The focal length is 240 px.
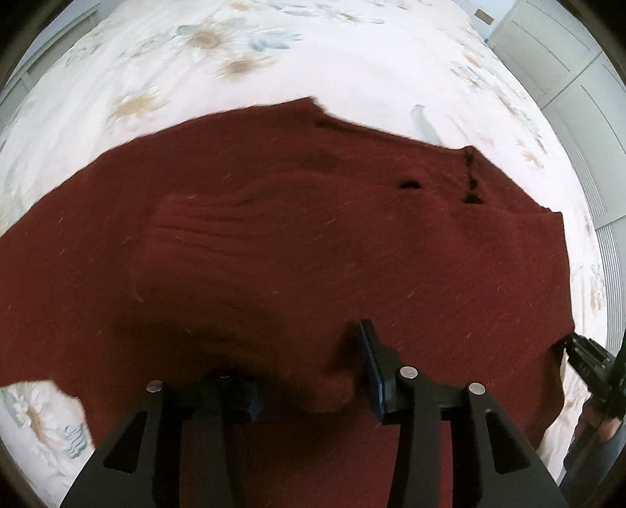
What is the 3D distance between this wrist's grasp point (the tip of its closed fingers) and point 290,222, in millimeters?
66

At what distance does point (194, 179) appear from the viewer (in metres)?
0.154

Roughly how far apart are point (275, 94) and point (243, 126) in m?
0.080

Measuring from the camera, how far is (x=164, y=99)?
18.7 cm

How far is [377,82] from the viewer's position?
0.250 m

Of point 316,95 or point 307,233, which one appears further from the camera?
point 316,95

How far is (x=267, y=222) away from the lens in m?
0.148

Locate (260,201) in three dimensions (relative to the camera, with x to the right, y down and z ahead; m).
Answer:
(-0.037, -0.042, 0.152)

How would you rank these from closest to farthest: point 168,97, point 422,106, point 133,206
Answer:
point 133,206 → point 168,97 → point 422,106

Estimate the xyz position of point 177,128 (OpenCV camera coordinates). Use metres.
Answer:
(-0.123, -0.120, 0.163)

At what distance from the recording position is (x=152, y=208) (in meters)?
0.144

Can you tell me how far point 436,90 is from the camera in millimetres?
281

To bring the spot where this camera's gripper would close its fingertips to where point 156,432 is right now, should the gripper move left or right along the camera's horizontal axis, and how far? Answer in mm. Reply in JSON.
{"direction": "left", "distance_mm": 46}

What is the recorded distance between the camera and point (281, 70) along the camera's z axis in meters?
0.223

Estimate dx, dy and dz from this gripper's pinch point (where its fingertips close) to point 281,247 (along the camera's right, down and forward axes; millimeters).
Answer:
(-20, -45, 13)

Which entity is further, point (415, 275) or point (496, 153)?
point (496, 153)

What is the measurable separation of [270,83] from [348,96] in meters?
0.091

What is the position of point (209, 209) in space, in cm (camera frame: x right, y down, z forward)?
(-7.1, -3.6, 14.5)

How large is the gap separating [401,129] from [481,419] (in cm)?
27.5

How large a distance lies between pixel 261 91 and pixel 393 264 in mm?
226

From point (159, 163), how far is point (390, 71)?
34.2 cm

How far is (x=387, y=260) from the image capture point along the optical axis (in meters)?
0.150

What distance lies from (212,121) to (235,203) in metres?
0.092

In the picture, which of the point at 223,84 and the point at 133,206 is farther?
the point at 223,84

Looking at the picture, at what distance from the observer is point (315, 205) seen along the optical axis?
0.505ft

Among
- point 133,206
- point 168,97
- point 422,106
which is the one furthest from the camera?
point 422,106

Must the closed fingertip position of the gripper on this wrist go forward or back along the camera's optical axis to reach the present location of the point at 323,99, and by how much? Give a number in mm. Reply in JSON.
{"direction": "forward", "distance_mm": 90}
